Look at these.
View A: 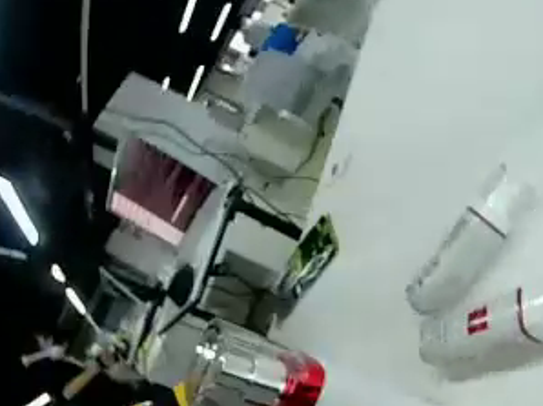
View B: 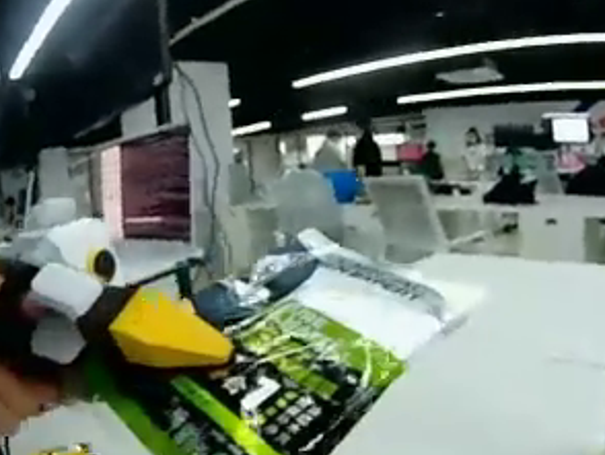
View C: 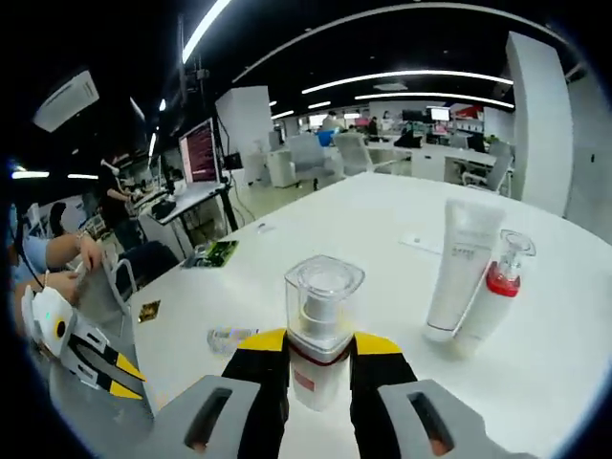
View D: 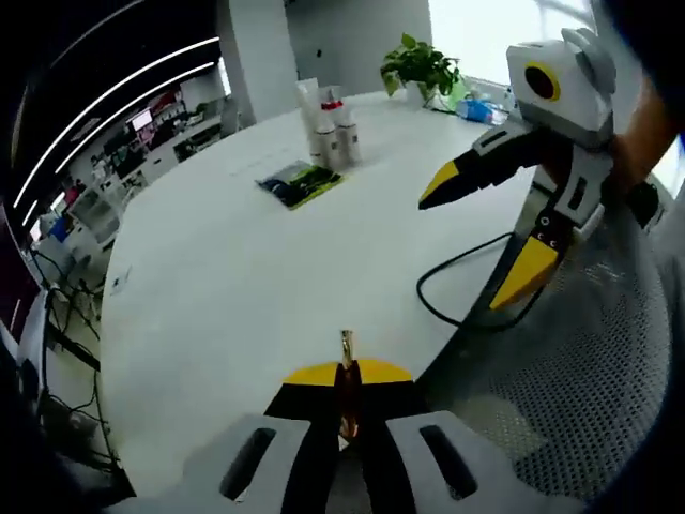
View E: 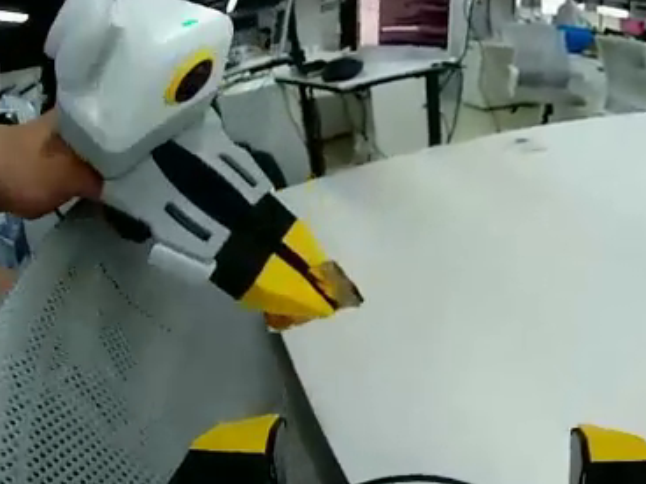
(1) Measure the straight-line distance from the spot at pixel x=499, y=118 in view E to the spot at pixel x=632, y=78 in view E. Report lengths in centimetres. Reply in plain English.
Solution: The spot at pixel x=499, y=118 in view E and the spot at pixel x=632, y=78 in view E sit about 183.0 centimetres from each other.
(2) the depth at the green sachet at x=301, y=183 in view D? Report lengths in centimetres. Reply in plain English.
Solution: The green sachet at x=301, y=183 in view D is at a depth of 40.0 centimetres.
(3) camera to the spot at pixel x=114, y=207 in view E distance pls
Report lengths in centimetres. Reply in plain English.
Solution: The spot at pixel x=114, y=207 in view E is at a depth of 14.8 centimetres.
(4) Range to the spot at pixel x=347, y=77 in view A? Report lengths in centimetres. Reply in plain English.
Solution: The camera is separated from the spot at pixel x=347, y=77 in view A by 251.1 centimetres.
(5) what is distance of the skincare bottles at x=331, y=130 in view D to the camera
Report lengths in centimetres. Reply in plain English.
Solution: The range from the camera to the skincare bottles at x=331, y=130 in view D is 36.7 centimetres.
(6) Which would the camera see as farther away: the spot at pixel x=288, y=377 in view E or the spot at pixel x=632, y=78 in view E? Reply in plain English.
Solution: Comparing the spot at pixel x=632, y=78 in view E and the spot at pixel x=288, y=377 in view E, the more distant object is the spot at pixel x=632, y=78 in view E.
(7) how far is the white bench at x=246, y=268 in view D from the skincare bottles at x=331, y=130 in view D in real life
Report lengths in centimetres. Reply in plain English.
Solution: Between the skincare bottles at x=331, y=130 in view D and the white bench at x=246, y=268 in view D, the distance is 28.0 centimetres.
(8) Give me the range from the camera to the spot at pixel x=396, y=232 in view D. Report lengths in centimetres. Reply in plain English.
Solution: The z-distance from the camera to the spot at pixel x=396, y=232 in view D is 29.0 centimetres.
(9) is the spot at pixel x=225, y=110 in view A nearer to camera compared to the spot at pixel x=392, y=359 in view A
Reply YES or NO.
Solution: NO
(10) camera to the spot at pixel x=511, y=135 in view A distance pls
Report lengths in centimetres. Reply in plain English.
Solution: The spot at pixel x=511, y=135 in view A is at a depth of 27.2 centimetres.
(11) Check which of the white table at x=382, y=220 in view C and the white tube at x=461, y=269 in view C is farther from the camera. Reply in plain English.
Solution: Of the two, the white table at x=382, y=220 in view C and the white tube at x=461, y=269 in view C, the farther is the white table.
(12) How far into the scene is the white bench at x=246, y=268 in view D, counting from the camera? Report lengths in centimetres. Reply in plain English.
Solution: The z-distance from the camera to the white bench at x=246, y=268 in view D is 27.8 centimetres.
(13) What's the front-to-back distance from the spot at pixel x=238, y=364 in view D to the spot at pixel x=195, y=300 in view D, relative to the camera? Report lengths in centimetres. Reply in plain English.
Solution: From the viewpoint, the spot at pixel x=195, y=300 in view D is farther than the spot at pixel x=238, y=364 in view D by approximately 6.0 centimetres.
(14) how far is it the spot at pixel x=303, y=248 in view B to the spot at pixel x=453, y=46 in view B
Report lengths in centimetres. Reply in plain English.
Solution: The vector from the spot at pixel x=303, y=248 in view B to the spot at pixel x=453, y=46 in view B has a length of 521.4 centimetres.
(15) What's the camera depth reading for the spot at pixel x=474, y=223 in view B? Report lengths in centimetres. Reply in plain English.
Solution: The photo places the spot at pixel x=474, y=223 in view B at a depth of 254.1 centimetres.
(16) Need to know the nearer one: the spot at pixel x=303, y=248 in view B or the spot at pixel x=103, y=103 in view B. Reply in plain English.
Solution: Comparing the spot at pixel x=303, y=248 in view B and the spot at pixel x=103, y=103 in view B, the smaller distance from the camera belongs to the spot at pixel x=303, y=248 in view B.
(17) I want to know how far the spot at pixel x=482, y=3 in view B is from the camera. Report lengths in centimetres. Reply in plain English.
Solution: The spot at pixel x=482, y=3 in view B is at a depth of 364.1 centimetres.
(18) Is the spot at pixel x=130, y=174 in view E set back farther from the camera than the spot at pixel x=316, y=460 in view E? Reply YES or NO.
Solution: NO
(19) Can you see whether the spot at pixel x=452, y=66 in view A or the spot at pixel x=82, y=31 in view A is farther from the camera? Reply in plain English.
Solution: Of the spot at pixel x=452, y=66 in view A and the spot at pixel x=82, y=31 in view A, the more remote from the camera is the spot at pixel x=82, y=31 in view A.
